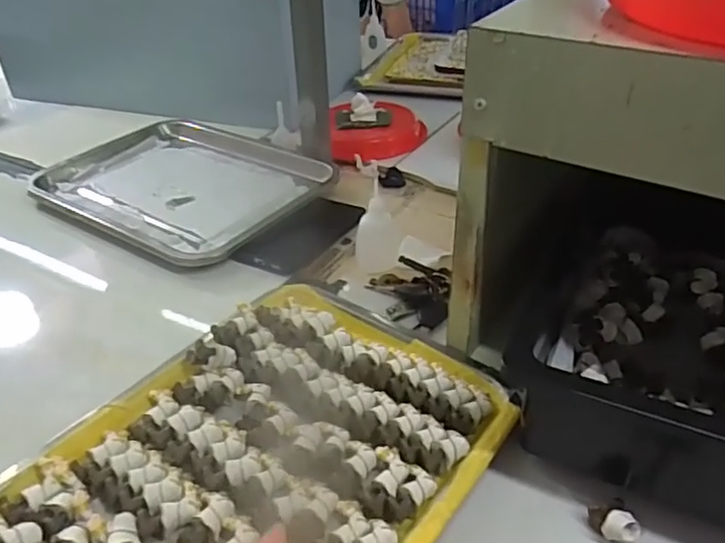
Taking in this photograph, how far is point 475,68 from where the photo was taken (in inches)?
14.83

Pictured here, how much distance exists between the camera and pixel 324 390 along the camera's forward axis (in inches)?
18.69

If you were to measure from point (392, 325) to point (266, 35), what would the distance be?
88.1cm

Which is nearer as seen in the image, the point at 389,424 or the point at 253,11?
the point at 389,424

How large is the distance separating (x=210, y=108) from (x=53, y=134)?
1.035 ft

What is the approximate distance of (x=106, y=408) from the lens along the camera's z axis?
0.467 metres

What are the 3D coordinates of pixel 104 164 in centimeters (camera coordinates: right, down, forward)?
(-36.9, -15.4, 87.3)

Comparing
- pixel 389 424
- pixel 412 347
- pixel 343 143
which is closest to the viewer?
pixel 389 424

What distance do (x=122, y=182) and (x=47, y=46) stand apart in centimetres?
52.3

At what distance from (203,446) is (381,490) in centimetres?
13.3

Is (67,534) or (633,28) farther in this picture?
(67,534)

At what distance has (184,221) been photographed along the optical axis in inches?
28.66

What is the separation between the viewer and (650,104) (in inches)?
13.02

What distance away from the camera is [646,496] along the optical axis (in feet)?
1.300

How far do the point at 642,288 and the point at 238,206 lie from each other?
0.467 meters

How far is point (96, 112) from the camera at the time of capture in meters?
1.222

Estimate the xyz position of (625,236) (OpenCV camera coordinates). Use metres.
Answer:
(0.261, -0.035, 0.606)

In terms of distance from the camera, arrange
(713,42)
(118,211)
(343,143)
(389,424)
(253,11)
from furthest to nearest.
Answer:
(253,11) → (343,143) → (118,211) → (389,424) → (713,42)

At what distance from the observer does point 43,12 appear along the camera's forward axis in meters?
1.122

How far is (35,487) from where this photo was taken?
1.338 feet

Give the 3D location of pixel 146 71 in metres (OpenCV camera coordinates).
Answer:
(-0.437, -0.404, 1.233)

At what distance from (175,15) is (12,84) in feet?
1.096

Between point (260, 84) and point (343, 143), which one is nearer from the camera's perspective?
point (343, 143)
